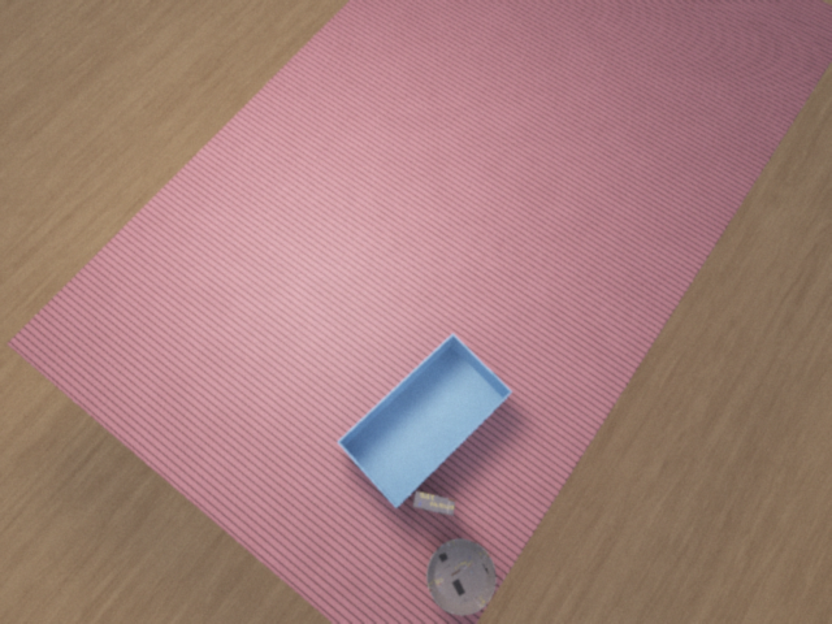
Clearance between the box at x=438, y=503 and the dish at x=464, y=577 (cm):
4
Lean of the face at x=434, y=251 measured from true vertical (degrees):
90
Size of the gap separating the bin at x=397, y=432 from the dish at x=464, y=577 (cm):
8
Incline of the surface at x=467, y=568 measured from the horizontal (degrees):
0
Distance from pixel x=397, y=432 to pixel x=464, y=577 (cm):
24
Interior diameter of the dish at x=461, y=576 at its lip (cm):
10
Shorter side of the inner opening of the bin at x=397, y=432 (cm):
13
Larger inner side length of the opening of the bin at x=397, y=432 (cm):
24
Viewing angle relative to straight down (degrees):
18
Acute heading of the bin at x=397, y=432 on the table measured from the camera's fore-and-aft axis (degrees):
46
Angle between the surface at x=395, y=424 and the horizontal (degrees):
0
